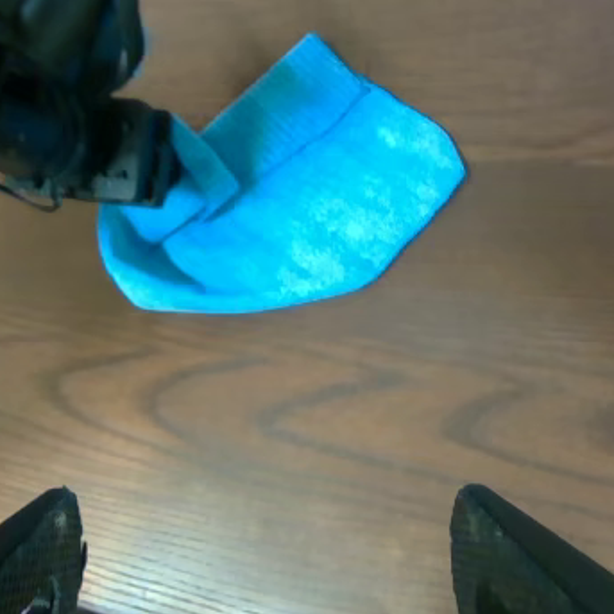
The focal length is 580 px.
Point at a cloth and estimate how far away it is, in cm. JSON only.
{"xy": [324, 170], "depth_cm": 48.0}
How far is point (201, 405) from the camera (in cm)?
45.6
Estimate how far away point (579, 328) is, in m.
0.400
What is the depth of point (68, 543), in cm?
9.0
